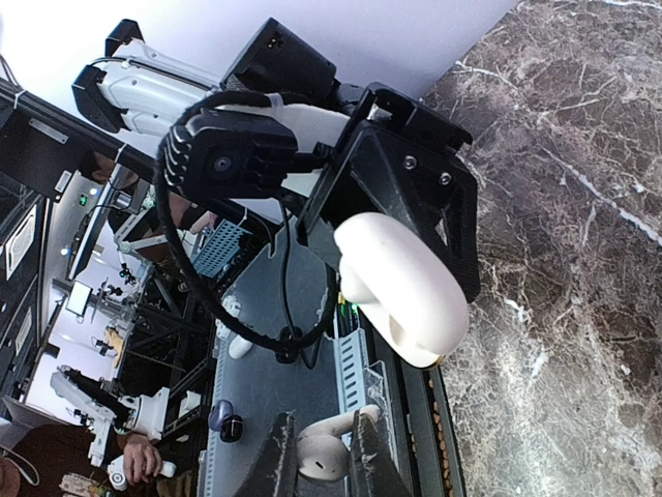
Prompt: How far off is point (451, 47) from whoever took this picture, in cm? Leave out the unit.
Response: 47.0

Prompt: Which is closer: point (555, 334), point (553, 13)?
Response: point (555, 334)

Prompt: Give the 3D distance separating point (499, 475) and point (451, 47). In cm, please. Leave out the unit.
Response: 55.6

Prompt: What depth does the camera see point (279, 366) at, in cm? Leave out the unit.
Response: 48.9

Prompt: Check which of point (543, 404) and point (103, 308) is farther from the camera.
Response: point (103, 308)

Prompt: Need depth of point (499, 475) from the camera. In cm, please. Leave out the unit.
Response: 19.1

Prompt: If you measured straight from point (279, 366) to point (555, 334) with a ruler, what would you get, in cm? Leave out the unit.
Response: 37.6

